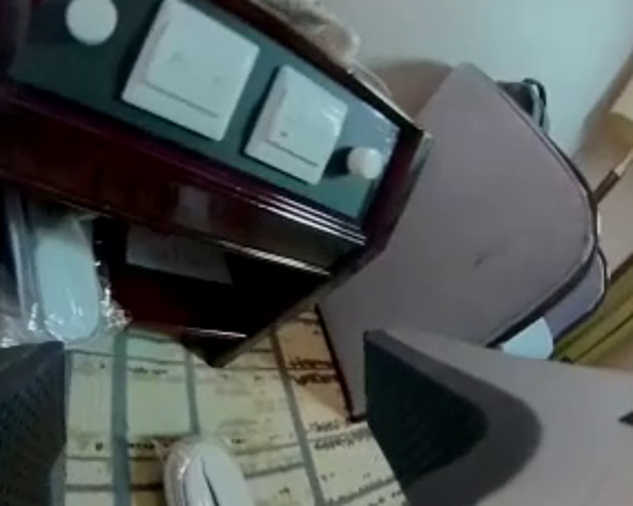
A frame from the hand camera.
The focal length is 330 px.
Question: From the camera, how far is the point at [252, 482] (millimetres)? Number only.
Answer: 522

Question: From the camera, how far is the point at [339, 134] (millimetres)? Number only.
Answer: 338

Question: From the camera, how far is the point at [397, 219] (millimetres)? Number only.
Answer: 446

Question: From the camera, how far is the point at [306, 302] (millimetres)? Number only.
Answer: 494

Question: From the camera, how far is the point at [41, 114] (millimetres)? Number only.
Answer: 165

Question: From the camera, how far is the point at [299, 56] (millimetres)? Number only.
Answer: 271

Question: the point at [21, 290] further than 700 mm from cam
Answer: no

